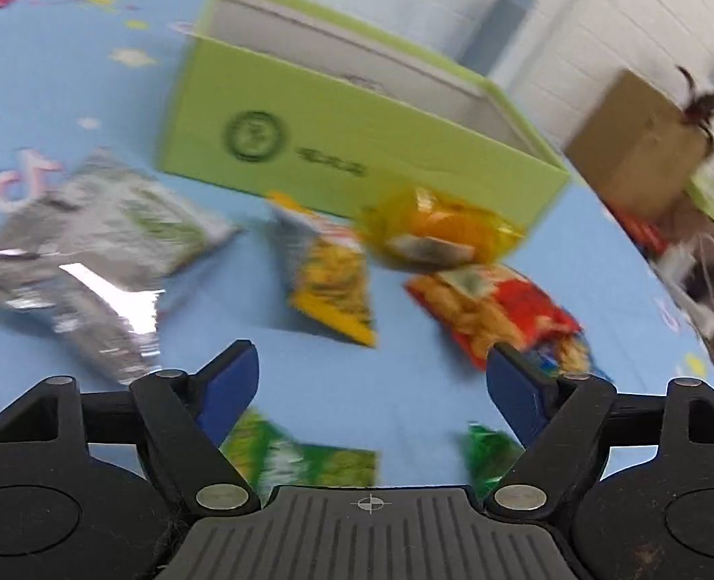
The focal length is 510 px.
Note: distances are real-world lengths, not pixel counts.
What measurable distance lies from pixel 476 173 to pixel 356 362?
0.523 ft

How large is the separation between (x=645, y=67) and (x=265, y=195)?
3.257 feet

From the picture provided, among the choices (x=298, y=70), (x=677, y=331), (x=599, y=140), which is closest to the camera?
(x=298, y=70)

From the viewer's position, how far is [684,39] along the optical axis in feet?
2.780

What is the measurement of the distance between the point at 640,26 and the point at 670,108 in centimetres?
19.2

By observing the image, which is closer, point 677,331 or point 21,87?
point 21,87

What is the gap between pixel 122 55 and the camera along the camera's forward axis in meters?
0.358

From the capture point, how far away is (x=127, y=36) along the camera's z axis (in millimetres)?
380

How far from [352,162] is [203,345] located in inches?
5.99

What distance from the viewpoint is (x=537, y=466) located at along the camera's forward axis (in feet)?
0.231

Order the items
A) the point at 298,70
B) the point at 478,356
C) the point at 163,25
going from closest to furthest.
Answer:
the point at 298,70
the point at 478,356
the point at 163,25

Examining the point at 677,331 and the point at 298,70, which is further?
the point at 677,331

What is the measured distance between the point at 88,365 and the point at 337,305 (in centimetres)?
12.5

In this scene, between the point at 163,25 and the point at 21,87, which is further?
the point at 163,25

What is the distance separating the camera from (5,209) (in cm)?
21.3

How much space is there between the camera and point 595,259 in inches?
20.20

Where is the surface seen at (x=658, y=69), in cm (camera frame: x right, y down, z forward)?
(67.8, -47.7, 90.5)

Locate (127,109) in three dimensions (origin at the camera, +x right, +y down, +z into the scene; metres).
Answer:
(-0.164, -0.123, 0.314)

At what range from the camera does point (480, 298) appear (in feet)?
0.987

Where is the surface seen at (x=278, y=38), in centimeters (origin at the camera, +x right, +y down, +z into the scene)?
(-6.8, -21.0, 38.5)

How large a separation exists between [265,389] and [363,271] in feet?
0.271

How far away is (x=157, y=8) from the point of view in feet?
1.468

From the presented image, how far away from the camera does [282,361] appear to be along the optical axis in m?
0.244
